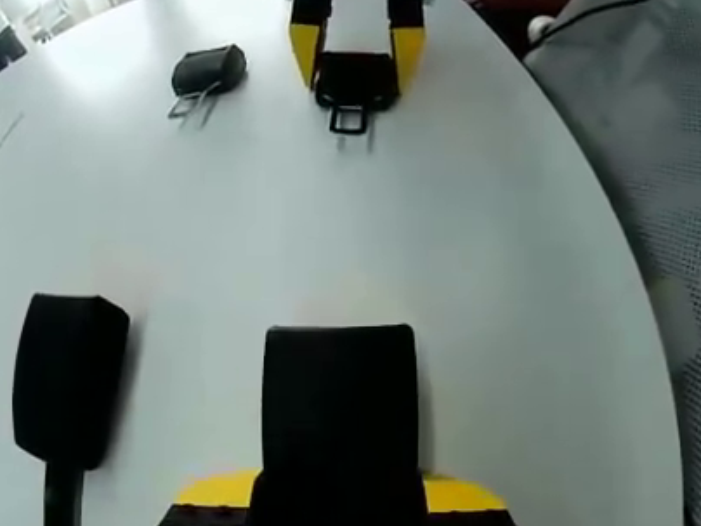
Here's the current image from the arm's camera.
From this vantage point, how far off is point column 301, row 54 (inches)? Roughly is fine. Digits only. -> 8
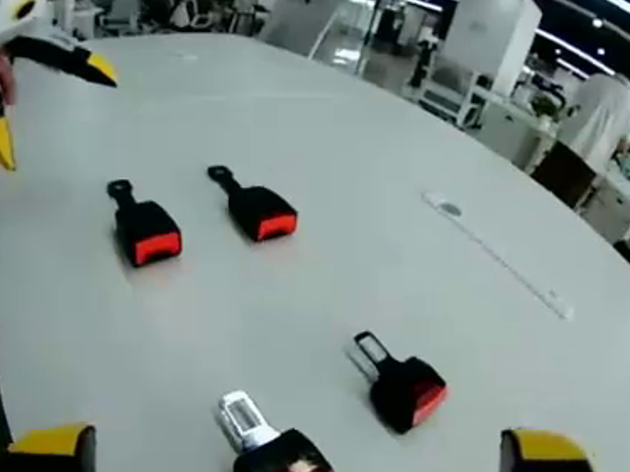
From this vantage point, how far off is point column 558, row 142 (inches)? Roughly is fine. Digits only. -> 93
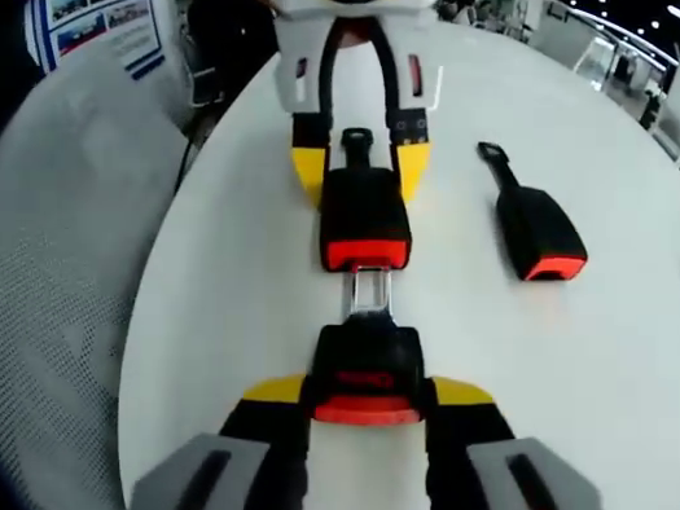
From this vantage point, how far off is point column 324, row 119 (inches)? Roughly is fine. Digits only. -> 6
